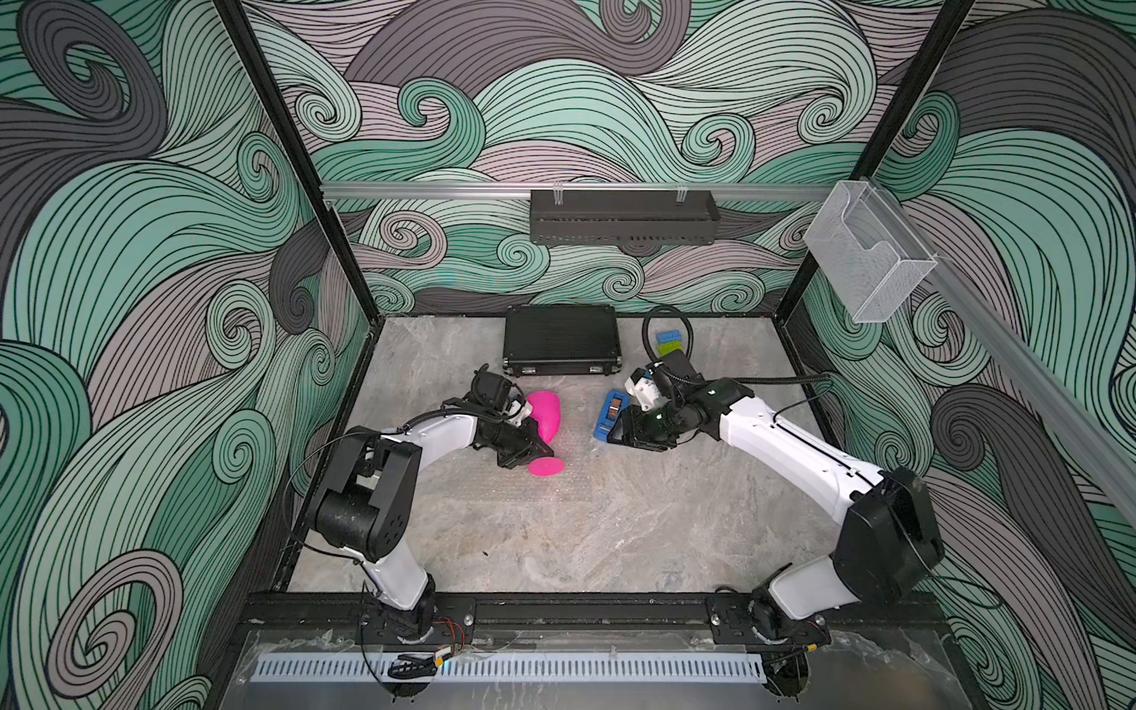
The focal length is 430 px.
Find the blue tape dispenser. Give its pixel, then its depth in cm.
(616, 401), 99.6 cm
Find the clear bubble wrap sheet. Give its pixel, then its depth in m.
(480, 490), 0.896 m
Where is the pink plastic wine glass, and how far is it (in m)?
(546, 406), 0.934 m
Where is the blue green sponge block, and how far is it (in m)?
(668, 342), 1.152 m
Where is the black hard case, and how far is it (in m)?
(579, 329), 1.169 m
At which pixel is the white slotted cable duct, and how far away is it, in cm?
(460, 668), 71.1 cm
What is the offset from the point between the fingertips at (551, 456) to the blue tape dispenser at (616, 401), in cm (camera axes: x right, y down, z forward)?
15.0, -10.2, 10.5
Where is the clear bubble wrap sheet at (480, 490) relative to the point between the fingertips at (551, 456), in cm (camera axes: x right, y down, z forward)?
-14.7, 7.3, 0.5
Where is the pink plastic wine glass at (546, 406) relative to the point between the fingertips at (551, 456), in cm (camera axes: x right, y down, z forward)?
-1.1, -9.7, 4.3
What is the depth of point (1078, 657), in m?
0.567
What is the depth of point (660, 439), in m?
0.730
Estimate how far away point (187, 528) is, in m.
0.659
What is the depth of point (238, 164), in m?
0.759
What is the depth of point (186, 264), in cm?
65.3
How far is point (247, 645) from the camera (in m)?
0.726
